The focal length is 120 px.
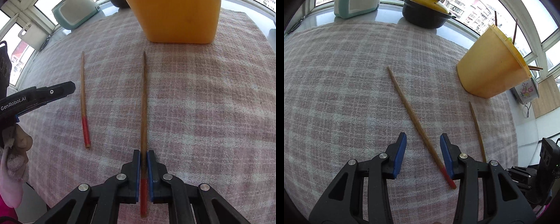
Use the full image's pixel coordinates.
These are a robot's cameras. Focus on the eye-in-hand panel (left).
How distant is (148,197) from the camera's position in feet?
0.35

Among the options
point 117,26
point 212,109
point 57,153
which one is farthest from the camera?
point 117,26

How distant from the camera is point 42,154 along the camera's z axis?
0.621 feet

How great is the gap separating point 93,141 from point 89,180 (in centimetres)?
5.6

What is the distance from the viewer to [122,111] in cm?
15.3

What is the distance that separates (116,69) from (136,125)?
0.10m

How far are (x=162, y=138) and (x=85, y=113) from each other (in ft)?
0.39

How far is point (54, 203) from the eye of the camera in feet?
0.47

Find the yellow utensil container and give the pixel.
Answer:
[180,14]

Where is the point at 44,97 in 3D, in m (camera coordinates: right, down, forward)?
(-0.114, -0.020, 0.114)

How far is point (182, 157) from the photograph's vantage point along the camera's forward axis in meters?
0.11

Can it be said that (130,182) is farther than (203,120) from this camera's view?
No

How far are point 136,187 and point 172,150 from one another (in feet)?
0.21

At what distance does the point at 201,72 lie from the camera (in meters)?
0.14

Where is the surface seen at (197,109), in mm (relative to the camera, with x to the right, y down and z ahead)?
(66, -4, 122)

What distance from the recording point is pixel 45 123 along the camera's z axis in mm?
213

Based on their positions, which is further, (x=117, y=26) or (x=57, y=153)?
(x=117, y=26)

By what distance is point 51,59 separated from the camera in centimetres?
32.4
